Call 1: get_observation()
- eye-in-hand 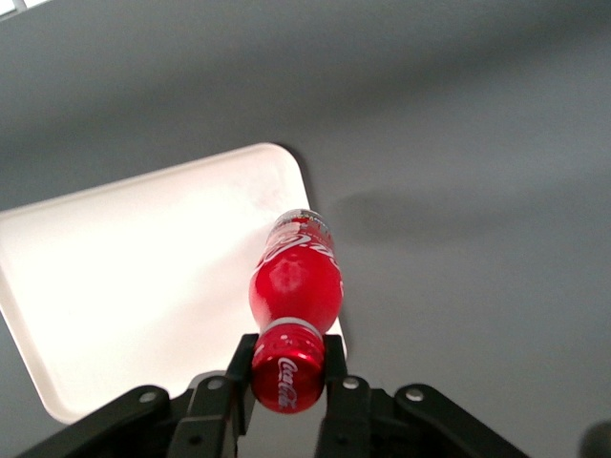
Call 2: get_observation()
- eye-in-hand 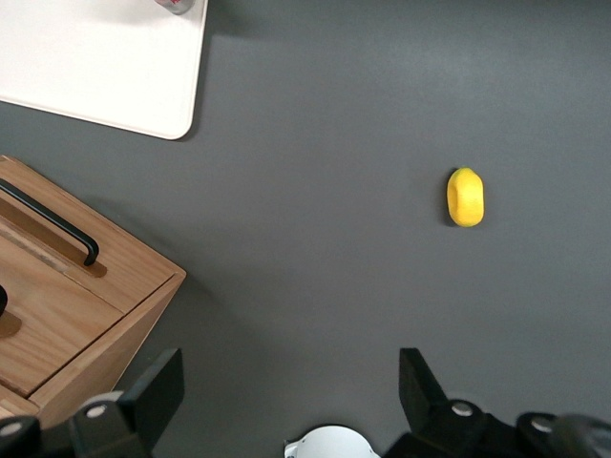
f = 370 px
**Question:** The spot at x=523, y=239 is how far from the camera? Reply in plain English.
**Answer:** The depth of the spot at x=523, y=239 is 22.0 in.

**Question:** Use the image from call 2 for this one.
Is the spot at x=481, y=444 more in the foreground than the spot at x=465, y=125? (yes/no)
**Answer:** Yes

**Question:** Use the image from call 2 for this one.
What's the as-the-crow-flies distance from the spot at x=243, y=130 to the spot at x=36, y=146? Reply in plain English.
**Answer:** The real-world distance between the spot at x=243, y=130 and the spot at x=36, y=146 is approximately 12.9 in.

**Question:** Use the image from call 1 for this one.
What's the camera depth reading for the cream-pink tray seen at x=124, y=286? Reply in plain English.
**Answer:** Looking through the camera, the cream-pink tray seen at x=124, y=286 is about 16.0 in away.

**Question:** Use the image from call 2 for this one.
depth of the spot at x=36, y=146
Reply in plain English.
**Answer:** Along the camera's viewing axis, the spot at x=36, y=146 is 22.2 in out.

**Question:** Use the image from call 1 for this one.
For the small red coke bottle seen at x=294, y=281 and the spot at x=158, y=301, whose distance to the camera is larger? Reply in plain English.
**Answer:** As for the small red coke bottle seen at x=294, y=281 and the spot at x=158, y=301, the farther away is the spot at x=158, y=301.

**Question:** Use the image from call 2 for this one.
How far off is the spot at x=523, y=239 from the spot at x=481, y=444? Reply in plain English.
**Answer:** The Euclidean distance from the spot at x=481, y=444 to the spot at x=523, y=239 measures 21.8 in.

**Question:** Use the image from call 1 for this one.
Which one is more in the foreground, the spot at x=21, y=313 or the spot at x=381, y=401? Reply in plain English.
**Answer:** Between the spot at x=21, y=313 and the spot at x=381, y=401, the lens is nearest to the spot at x=381, y=401.

